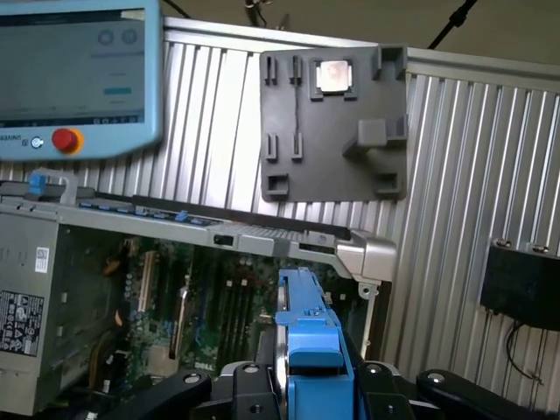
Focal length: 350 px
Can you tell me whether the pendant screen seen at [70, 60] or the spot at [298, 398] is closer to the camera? The spot at [298, 398] is closer.
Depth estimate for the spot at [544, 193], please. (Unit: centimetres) Roughly 48.2cm.
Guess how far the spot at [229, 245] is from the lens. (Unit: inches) It's 13.3in away.
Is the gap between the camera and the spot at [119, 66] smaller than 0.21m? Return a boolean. false
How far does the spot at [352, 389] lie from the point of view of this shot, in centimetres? Depth: 9.7cm.
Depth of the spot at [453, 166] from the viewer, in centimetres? Maybe 48.9cm.
